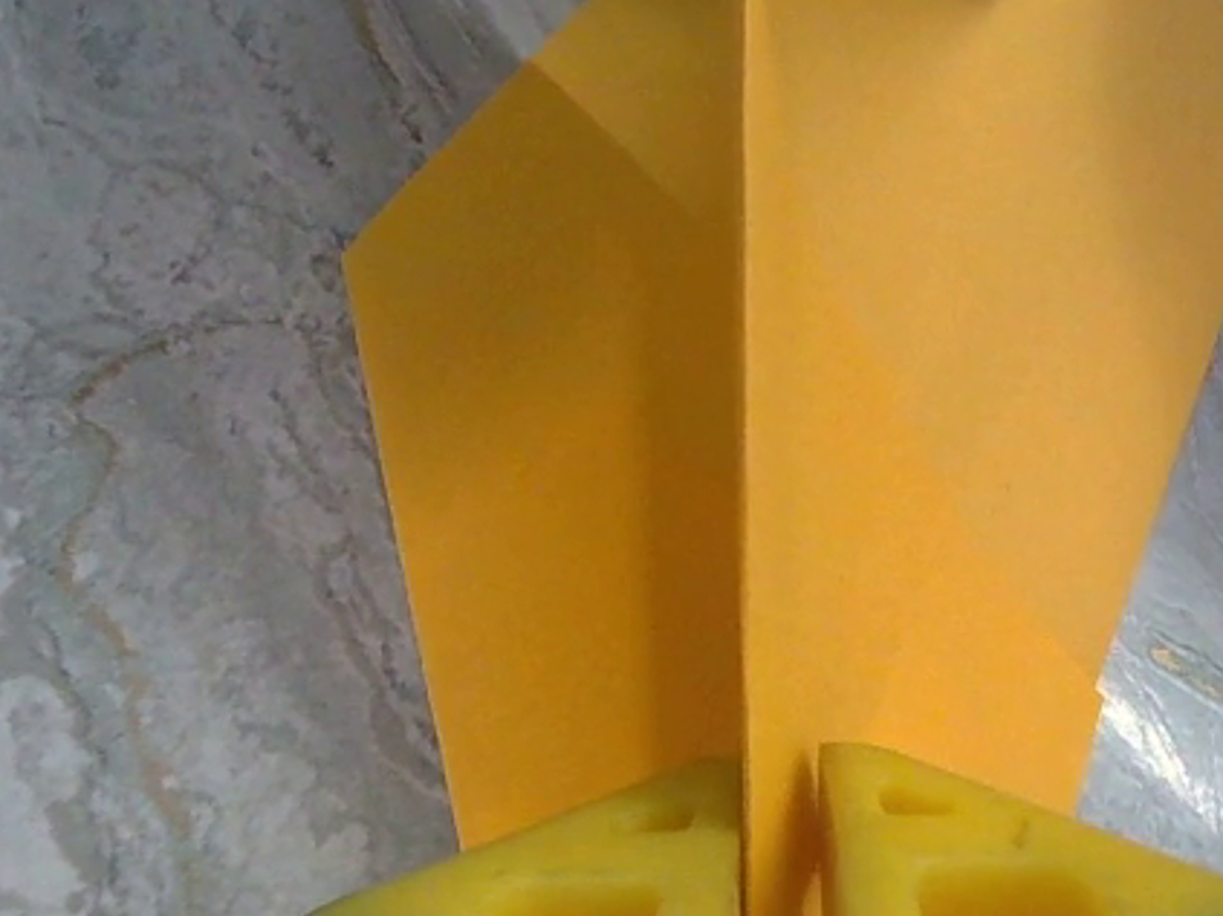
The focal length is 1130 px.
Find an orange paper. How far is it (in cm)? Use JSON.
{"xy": [822, 131], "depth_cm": 9.7}
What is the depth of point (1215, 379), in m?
0.157
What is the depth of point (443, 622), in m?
0.111
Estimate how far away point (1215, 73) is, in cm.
16.3
